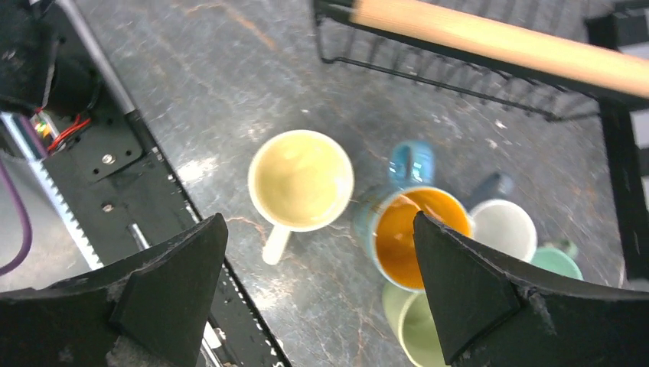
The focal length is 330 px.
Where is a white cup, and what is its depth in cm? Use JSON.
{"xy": [301, 172], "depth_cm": 36.0}
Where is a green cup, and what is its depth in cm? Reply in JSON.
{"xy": [550, 259], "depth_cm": 33.7}
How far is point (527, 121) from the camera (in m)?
0.39
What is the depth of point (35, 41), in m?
0.25
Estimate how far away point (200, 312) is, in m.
0.12
